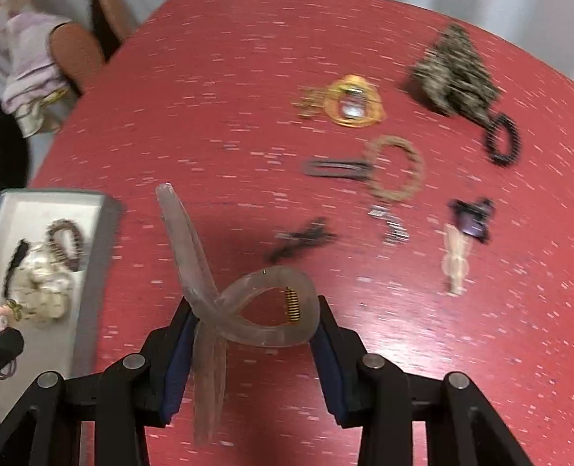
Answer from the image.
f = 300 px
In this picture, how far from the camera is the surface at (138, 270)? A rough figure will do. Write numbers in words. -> two hundred forty millimetres
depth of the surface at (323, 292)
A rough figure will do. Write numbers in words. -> two hundred eighteen millimetres
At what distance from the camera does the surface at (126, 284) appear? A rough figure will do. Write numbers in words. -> two hundred thirty-eight millimetres
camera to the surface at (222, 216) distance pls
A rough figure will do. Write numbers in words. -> two hundred forty-five millimetres
